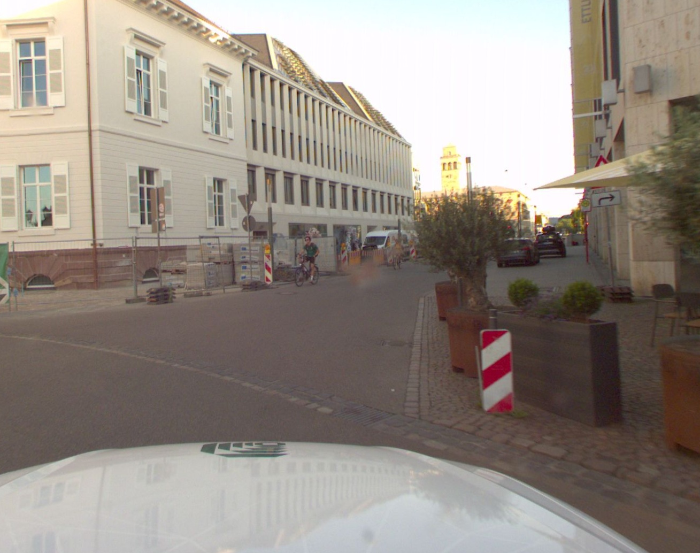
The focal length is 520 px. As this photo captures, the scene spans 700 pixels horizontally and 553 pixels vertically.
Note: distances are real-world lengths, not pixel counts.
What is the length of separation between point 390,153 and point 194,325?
1973 inches

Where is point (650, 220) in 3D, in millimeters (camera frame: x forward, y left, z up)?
(4347, -2102, 422)

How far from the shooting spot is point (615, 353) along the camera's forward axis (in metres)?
5.17

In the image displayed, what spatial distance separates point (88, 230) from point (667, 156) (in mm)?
19986

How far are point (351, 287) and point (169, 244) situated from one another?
1004 centimetres

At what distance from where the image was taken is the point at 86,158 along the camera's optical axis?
1928cm

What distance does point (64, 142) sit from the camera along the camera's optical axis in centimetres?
1910

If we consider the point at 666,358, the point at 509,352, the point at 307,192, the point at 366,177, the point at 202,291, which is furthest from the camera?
the point at 366,177

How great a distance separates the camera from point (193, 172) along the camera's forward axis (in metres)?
25.0

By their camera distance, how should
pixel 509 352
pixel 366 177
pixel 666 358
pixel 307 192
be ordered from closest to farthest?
pixel 666 358
pixel 509 352
pixel 307 192
pixel 366 177

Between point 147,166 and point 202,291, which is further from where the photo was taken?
point 147,166

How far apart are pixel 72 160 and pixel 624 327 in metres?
19.1

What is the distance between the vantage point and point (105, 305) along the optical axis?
13.9 m

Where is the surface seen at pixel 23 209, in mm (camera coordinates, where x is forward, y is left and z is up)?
(19225, 13642, 2688)

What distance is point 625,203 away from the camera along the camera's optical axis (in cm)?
458

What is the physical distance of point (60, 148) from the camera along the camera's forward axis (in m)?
19.1

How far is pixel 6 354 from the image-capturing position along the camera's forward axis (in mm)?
7062

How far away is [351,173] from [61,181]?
30.7m

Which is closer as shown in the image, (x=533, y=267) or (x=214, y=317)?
(x=214, y=317)

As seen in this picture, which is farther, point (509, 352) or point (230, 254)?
point (230, 254)

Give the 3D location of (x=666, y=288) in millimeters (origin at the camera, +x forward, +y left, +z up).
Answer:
(13130, -6601, -201)

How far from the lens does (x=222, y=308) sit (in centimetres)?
1274

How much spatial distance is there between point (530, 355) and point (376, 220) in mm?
48055
